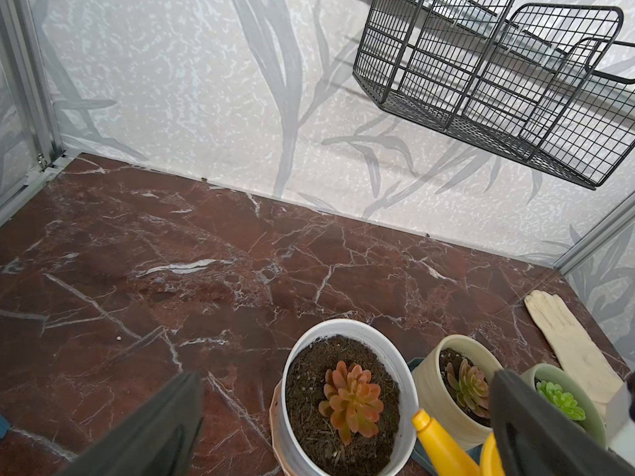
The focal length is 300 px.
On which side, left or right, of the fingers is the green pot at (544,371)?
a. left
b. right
b.
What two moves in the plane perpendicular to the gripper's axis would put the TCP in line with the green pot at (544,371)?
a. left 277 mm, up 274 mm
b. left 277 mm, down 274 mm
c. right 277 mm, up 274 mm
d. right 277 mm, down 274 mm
d.
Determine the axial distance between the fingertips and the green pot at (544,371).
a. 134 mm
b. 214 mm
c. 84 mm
b.
